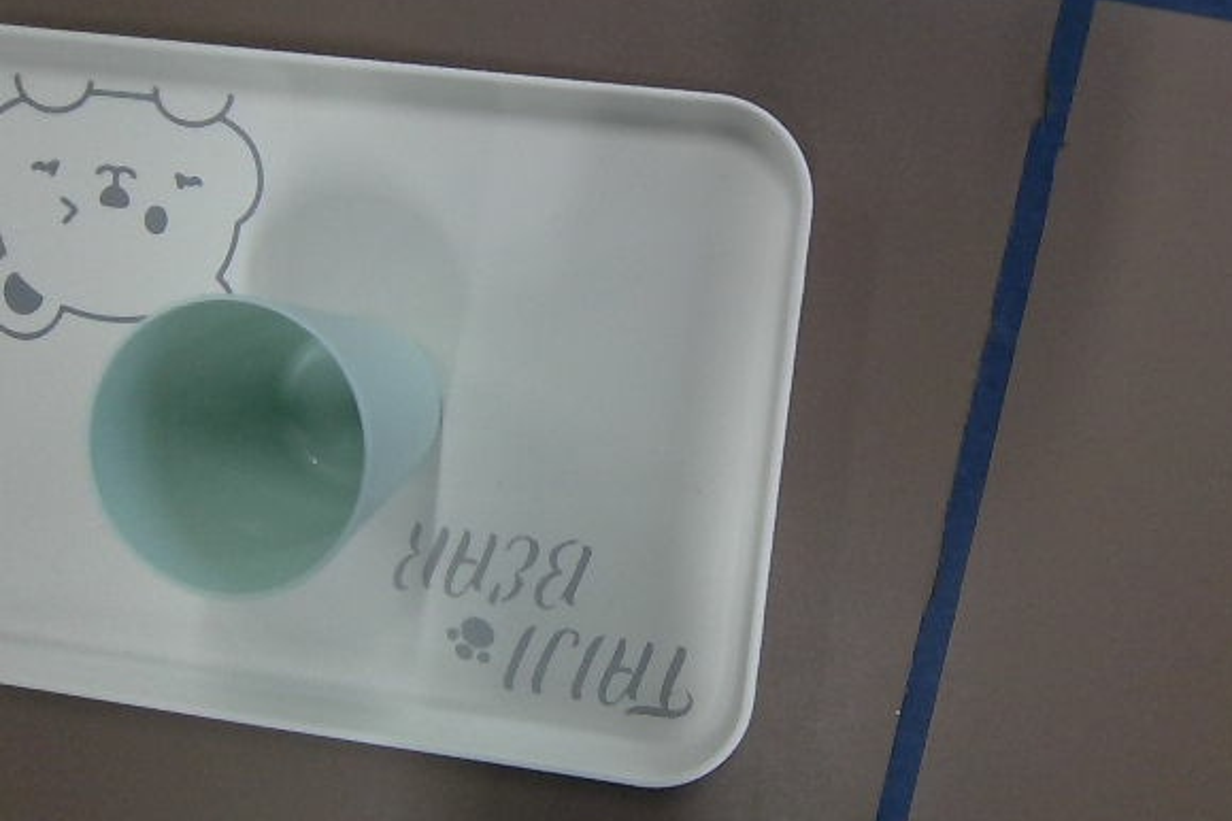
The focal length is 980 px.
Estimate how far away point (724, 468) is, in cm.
31.8
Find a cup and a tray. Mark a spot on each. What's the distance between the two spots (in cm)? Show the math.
Cup: at (256, 445), depth ≈ 31.0 cm
Tray: at (616, 352), depth ≈ 31.9 cm
Difference in the image plane ≈ 11.7 cm
Depth difference = 31.9 − 31.0 = 0.9 cm
Distance = √(difference in the image plane² + depth difference²) = √(11.7² + 0.9²) = 11.7 cm
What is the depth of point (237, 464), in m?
0.297
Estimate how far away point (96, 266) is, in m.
0.334
